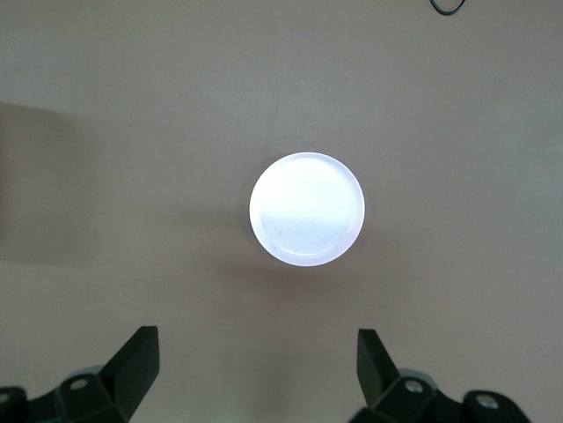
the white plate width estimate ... 183 mm.
